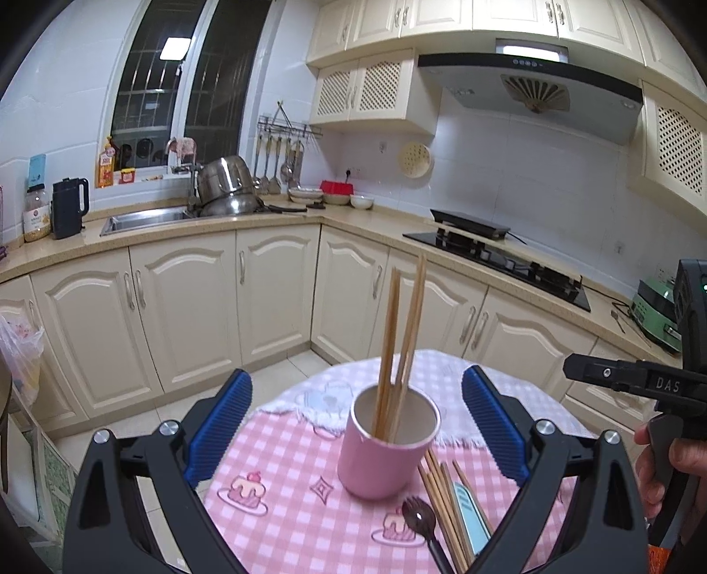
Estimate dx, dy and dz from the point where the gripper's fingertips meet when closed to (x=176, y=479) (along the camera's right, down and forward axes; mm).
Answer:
(-45, 12, -85)

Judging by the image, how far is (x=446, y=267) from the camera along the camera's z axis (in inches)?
34.76

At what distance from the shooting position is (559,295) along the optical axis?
719mm

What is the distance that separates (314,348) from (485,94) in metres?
1.65

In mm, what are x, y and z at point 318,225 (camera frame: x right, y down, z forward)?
(-177, -334, 1256)

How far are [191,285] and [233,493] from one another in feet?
2.92

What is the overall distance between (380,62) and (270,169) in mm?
933

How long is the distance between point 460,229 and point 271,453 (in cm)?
95.5

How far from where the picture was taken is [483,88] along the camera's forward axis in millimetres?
869

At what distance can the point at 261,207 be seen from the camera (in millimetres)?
1136

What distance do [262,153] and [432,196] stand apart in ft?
3.45

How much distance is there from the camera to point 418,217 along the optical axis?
153.5cm

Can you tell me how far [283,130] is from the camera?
1439 millimetres

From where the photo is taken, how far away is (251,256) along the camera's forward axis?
1.06m

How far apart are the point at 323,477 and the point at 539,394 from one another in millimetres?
406

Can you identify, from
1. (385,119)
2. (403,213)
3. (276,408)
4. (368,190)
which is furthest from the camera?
(368,190)

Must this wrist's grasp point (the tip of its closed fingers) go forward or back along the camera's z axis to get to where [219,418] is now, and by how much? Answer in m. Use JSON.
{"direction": "back", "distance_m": 0.050}

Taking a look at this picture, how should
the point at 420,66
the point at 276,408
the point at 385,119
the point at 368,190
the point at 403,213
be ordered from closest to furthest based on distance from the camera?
the point at 276,408 < the point at 420,66 < the point at 385,119 < the point at 403,213 < the point at 368,190

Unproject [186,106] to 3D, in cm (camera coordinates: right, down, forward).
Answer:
(-93.6, -104.5, 100.2)

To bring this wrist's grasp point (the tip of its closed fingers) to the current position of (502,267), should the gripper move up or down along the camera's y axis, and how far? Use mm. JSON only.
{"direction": "up", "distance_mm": 131}

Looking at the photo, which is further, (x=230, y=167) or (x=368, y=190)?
(x=368, y=190)

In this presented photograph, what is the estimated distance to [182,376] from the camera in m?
0.99

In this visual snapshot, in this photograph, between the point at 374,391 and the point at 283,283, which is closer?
the point at 374,391

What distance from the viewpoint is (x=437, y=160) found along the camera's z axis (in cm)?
135.7

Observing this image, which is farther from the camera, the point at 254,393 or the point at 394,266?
the point at 254,393

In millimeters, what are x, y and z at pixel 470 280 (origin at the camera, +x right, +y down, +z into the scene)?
(374, -49, 838)

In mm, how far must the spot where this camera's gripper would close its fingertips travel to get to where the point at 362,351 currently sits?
1162
